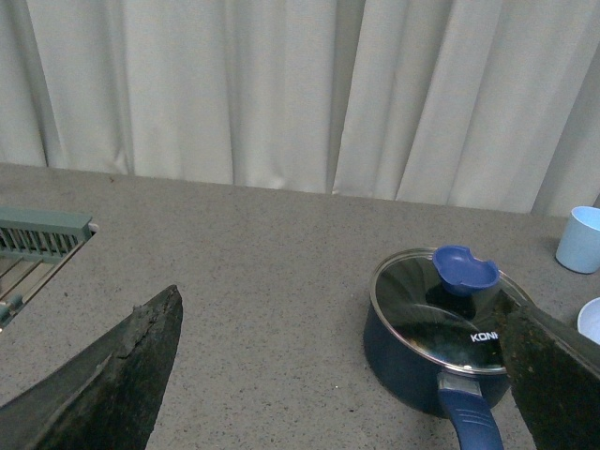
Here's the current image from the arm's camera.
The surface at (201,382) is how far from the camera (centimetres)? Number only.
38.5
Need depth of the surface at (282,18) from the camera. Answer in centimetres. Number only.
58.2
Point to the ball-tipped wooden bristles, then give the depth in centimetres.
ball-tipped wooden bristles not found
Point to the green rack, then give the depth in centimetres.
(38,240), 62.9 cm
